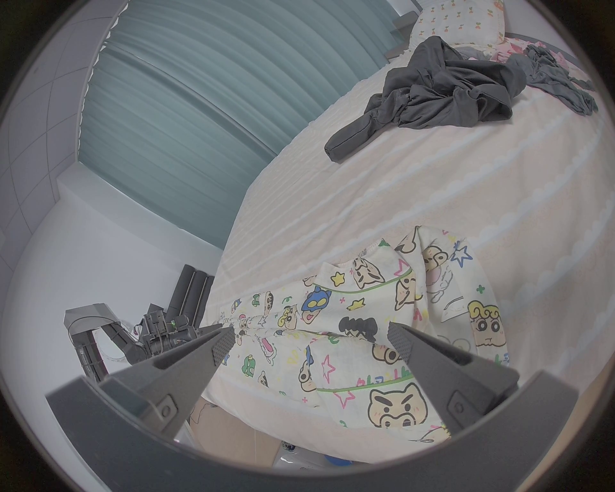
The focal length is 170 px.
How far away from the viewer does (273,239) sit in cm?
48.3

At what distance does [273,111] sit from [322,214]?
1.335 metres

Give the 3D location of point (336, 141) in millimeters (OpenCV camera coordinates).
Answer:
(71, -256, 359)

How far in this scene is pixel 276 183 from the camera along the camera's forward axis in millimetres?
762

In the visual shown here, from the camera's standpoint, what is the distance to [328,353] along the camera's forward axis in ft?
0.526

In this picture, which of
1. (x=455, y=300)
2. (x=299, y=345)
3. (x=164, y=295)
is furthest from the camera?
(x=164, y=295)

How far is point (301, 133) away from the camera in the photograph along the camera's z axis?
103.7 centimetres

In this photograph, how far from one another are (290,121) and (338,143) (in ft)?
3.898

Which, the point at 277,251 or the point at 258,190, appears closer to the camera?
the point at 277,251

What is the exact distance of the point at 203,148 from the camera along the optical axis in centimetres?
130.0

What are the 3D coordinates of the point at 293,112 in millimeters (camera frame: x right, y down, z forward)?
(-111, -1109, 1136)

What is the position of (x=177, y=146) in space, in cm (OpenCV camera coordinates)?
(-129.4, -98.6, 121.5)

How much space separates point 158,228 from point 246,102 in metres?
1.888

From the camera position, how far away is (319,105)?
1.098 m

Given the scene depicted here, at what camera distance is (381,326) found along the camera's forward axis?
13.3 centimetres

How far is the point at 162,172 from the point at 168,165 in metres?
0.131

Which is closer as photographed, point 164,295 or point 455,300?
point 455,300

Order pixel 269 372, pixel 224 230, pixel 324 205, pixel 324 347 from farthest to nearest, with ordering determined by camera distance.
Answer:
1. pixel 224 230
2. pixel 324 205
3. pixel 269 372
4. pixel 324 347

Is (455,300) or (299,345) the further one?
(299,345)

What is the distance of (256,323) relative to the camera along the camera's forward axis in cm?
28.9

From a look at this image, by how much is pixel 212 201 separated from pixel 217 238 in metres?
0.646

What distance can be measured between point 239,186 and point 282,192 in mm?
1291

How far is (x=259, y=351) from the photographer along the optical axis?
0.265 metres
